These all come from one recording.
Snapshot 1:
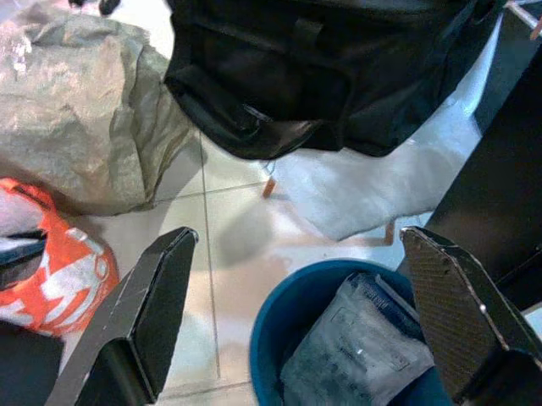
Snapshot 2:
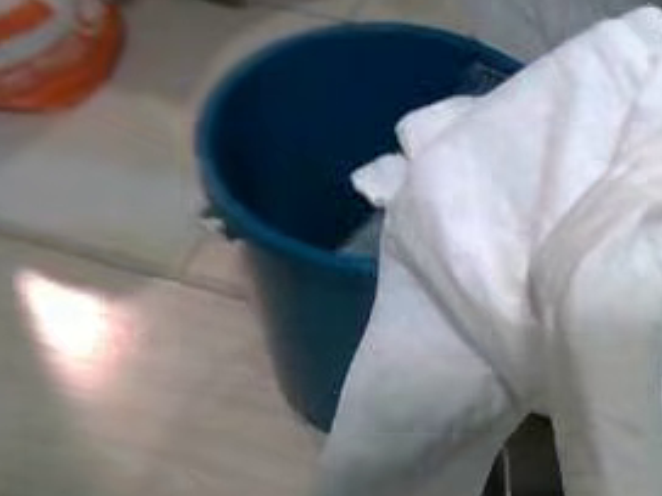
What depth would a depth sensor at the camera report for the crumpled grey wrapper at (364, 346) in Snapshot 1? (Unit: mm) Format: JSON {"answer_mm": 605}
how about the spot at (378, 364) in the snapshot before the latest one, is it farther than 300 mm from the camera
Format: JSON {"answer": true}
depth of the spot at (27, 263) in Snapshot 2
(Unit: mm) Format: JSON {"answer_mm": 1082}
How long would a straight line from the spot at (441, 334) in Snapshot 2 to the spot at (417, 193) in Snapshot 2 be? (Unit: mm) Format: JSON {"answer_mm": 17}
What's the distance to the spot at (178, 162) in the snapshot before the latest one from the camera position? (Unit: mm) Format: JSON {"answer_mm": 1089}
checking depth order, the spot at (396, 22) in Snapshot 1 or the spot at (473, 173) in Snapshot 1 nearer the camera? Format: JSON {"answer": "spot at (396, 22) in Snapshot 1"}
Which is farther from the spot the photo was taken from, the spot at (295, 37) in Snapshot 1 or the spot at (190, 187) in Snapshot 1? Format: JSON {"answer": "spot at (190, 187) in Snapshot 1"}
